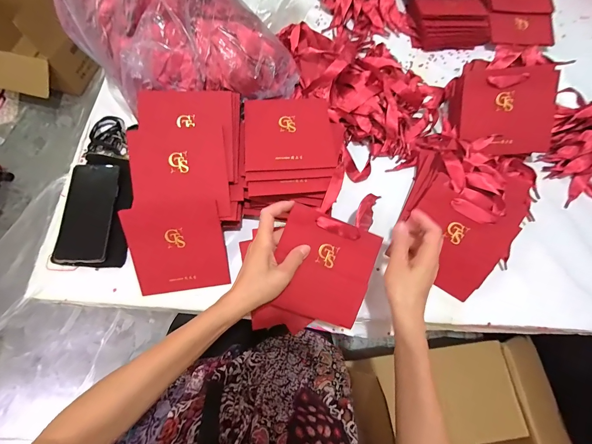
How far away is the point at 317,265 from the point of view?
0.40 m

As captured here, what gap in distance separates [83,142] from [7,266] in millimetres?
268

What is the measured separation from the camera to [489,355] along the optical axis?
2.053 feet

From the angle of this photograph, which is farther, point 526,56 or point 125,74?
point 526,56

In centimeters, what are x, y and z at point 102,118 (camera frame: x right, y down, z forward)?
(-38.1, -20.3, 56.0)

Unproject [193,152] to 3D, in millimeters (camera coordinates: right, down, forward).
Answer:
(-155, -105, 432)

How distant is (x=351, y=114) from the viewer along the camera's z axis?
51.4 cm

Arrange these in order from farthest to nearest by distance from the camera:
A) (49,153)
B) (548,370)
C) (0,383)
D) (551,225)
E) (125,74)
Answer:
(49,153)
(0,383)
(548,370)
(551,225)
(125,74)

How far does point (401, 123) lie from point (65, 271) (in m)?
0.63

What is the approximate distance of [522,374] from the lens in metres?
0.67

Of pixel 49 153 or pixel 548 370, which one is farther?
pixel 49 153

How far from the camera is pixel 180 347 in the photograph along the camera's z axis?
1.060ft

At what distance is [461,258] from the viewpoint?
1.461 feet

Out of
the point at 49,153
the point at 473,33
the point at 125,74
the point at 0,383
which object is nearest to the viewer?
the point at 125,74

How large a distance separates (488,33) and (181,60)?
0.63 m

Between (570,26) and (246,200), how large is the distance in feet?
2.85

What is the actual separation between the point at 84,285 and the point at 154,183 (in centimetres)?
20.9

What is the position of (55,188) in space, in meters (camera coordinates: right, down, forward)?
(-0.423, -0.059, 0.501)

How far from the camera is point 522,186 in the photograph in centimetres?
45.0

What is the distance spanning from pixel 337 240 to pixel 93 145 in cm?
48.5

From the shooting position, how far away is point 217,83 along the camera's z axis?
45.5 cm

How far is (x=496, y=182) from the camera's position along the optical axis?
1.434 feet

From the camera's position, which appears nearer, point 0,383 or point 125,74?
point 125,74
